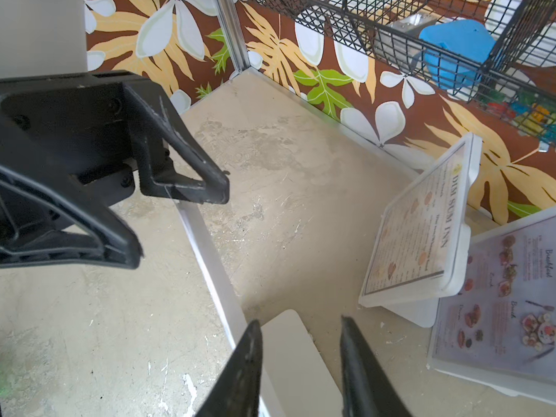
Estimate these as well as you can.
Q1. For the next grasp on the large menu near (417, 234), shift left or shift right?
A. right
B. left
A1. A

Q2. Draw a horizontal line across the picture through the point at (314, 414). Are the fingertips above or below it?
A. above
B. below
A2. A

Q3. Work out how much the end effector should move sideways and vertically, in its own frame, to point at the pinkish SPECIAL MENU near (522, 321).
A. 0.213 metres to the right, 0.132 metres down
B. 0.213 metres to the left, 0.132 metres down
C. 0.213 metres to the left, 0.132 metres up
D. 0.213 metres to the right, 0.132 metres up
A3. A

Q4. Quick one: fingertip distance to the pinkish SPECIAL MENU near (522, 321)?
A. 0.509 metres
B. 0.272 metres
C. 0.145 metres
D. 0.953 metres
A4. B

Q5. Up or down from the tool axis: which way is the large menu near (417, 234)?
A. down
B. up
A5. A

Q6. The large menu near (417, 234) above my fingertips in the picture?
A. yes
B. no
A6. A

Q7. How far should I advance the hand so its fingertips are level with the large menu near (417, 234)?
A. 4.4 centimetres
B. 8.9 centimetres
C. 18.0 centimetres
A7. C

